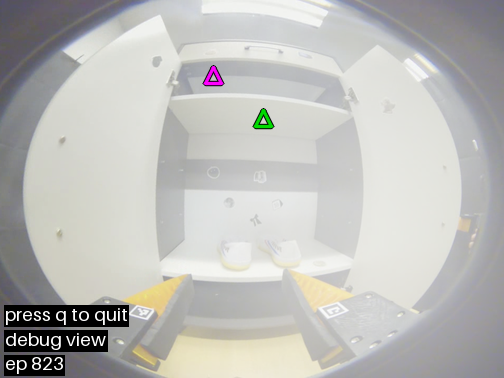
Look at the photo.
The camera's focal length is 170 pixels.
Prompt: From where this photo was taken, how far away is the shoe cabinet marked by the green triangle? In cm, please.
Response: Its depth is about 47.5 cm.

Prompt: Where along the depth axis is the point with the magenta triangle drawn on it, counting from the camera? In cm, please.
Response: Roughly 41.9 cm from the viewpoint.

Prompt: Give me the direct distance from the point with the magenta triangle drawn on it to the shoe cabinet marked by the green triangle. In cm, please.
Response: Straight line: 23.8 cm.

